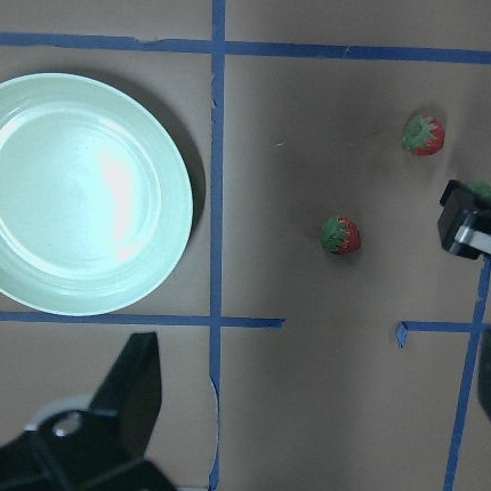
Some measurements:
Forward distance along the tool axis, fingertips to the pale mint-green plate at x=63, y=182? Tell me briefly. Approx. 27.8 cm.
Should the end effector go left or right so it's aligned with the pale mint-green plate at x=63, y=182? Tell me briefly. I'm going with left.
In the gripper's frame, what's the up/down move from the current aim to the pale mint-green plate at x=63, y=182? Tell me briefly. Approximately 0.8 cm up.
